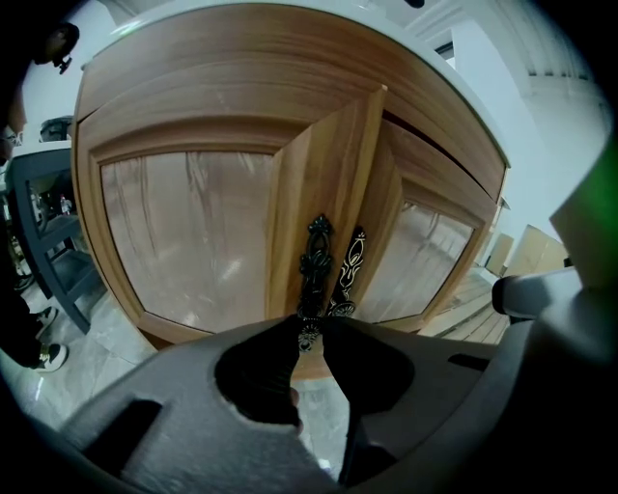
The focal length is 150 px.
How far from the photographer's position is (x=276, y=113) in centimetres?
7.2

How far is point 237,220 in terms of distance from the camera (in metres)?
0.106

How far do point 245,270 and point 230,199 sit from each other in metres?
0.062

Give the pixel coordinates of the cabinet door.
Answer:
(319, 184)

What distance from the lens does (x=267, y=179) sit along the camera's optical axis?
0.319 ft

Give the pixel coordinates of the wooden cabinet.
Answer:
[242,88]

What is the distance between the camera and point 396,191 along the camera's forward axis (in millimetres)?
100

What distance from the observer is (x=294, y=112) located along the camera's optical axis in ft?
0.237

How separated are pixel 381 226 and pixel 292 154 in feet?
0.281

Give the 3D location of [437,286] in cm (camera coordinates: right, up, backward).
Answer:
(21.5, -6.9, -19.3)

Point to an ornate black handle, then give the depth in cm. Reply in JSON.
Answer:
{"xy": [316, 265], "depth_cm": 10.3}

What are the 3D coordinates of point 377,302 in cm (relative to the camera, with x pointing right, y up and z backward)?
(9.2, -7.8, -18.0)

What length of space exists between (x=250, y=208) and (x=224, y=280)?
74 mm

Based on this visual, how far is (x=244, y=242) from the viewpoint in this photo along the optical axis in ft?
0.370

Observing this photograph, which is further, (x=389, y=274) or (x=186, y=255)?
(x=389, y=274)

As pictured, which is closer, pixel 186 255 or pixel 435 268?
pixel 186 255

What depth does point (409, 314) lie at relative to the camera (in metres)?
0.216

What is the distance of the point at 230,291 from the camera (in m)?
0.131

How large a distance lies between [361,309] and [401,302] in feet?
0.228

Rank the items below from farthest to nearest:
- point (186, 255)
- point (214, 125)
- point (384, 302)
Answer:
point (384, 302) > point (186, 255) > point (214, 125)
